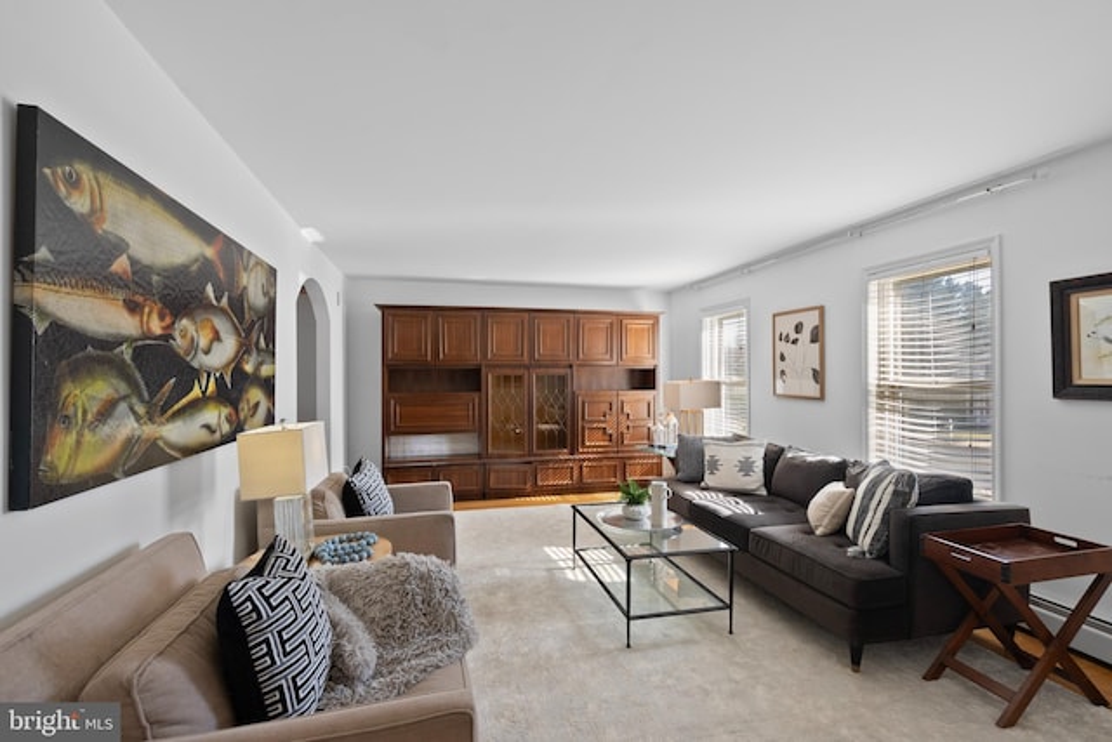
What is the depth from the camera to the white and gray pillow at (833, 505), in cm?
323.8
